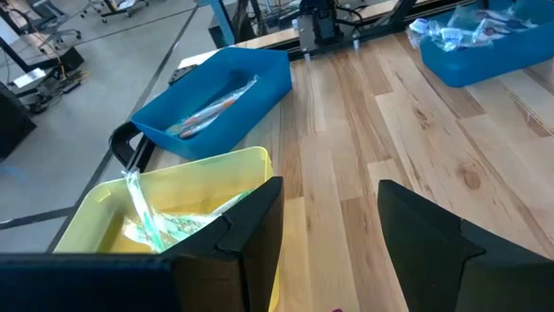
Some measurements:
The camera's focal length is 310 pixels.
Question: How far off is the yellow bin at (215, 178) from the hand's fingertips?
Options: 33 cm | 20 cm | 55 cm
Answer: 33 cm

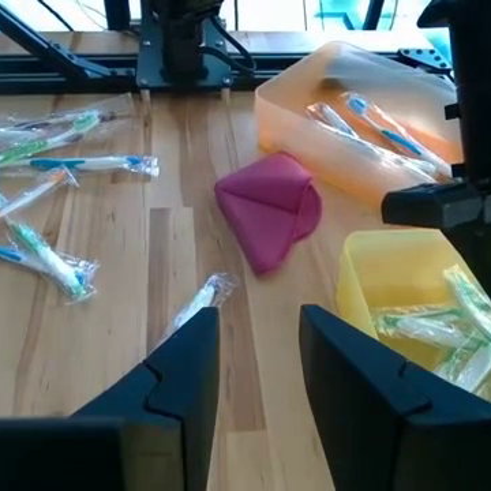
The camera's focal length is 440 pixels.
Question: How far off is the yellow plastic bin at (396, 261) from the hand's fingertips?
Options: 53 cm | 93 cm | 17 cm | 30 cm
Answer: 30 cm

